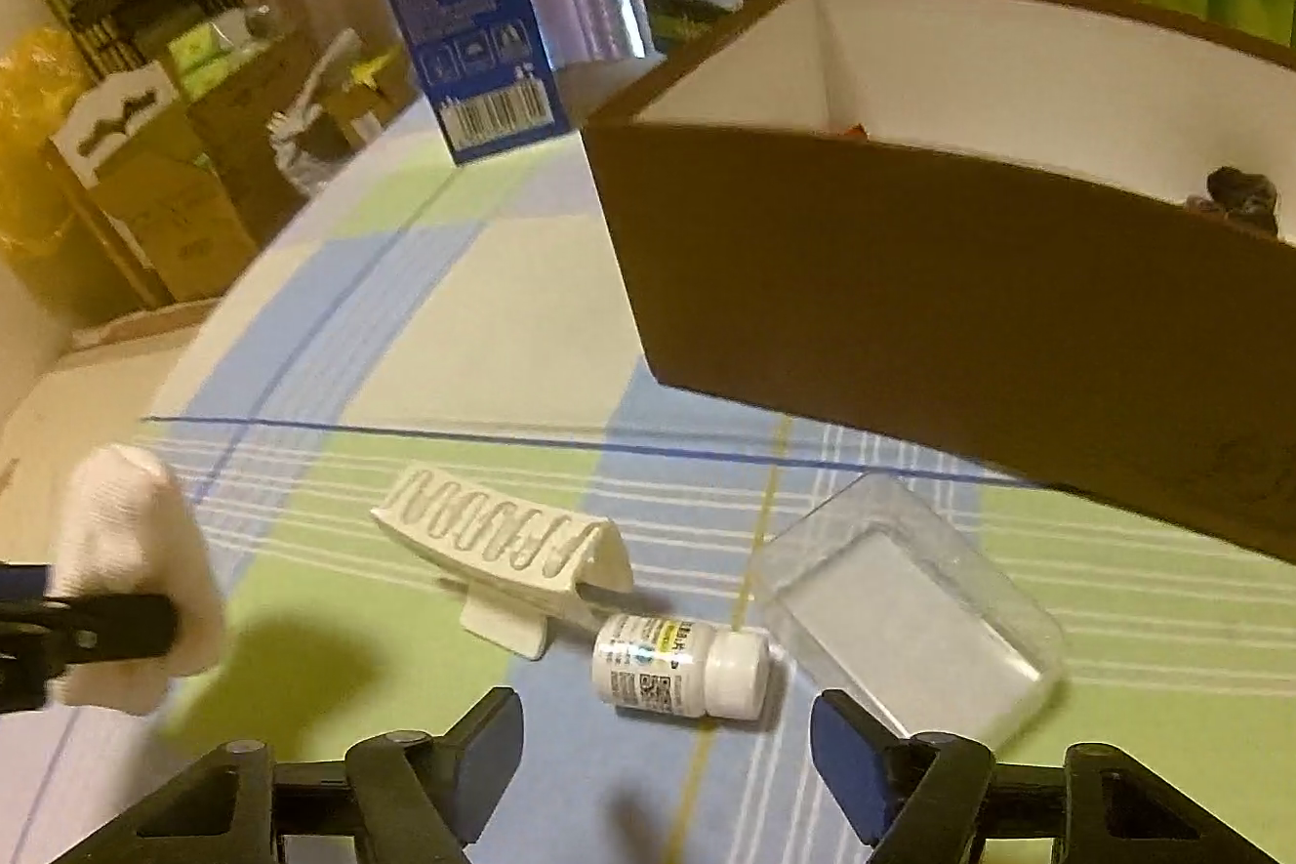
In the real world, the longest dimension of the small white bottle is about 4.9 cm.
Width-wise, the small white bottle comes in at 2.7 cm.
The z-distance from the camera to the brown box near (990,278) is 18.1 cm.
